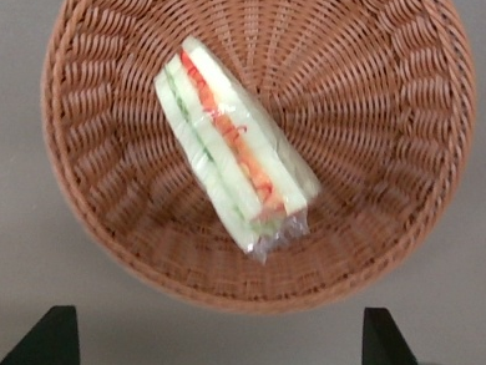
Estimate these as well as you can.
According to the camera on the gripper, do we move up or down to point at the basket located at (109, 41)? Answer in JSON.
=> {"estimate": "up"}
How far ahead along the tool axis is the sandwich located at (233, 155) from the TCP? Report lengths in centimeters. Answer in JSON.
=> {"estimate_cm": 13.0}
According to the camera on the gripper, do we move up or down to point at the sandwich located at (233, 155)? Answer in JSON.
=> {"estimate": "up"}
How far must the arm move sideways so the gripper is aligned with the basket located at (109, 41)? Report lengths in centimeters. Answer in JSON. Use signs: + is right.
=> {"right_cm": -9.3}
how much further forward from fingertips to the basket located at (109, 41)
Report lengths in centimeters. Answer in JSON.
=> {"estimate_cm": 19.8}
